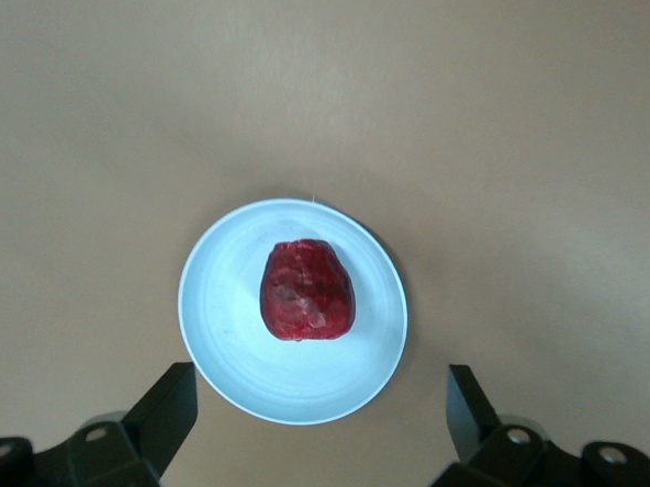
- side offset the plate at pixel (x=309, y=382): Left 2.5 cm.
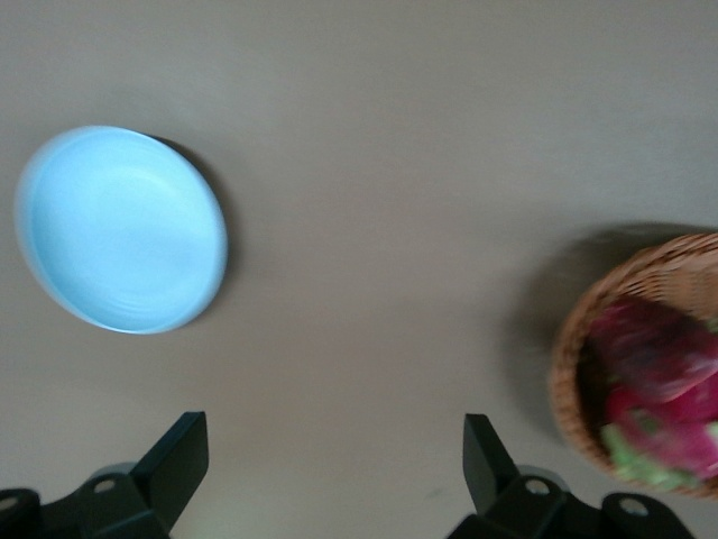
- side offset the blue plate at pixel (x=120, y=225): Left 23.1 cm.
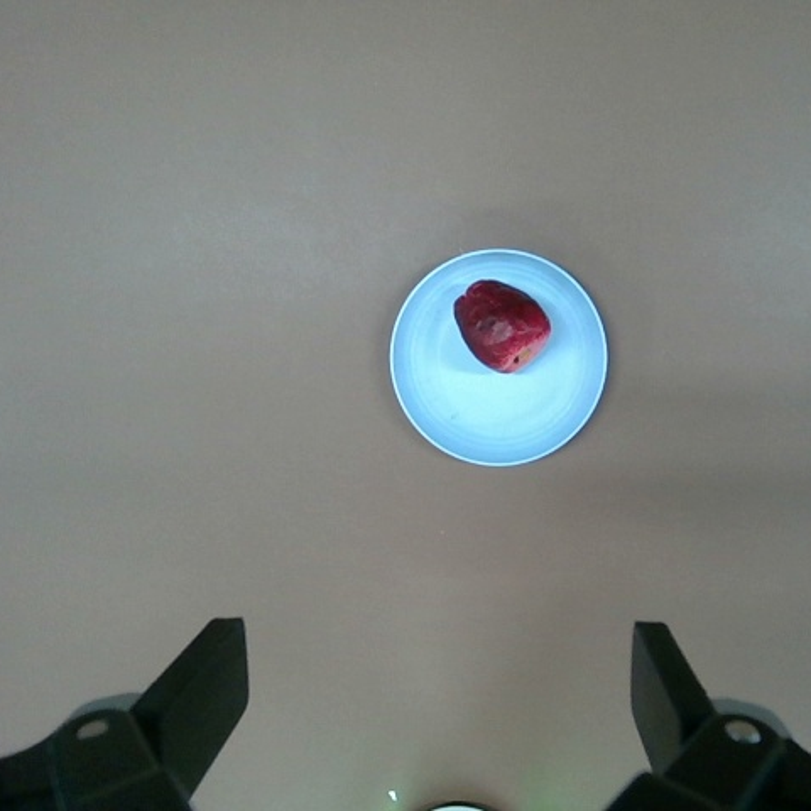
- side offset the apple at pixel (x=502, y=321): Right 2.9 cm.
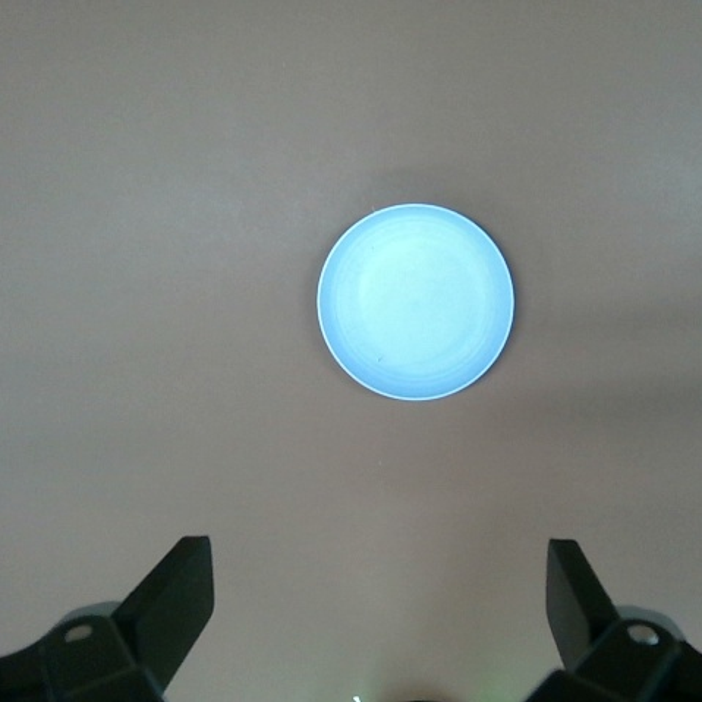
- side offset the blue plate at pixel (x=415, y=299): Right 1.0 cm.
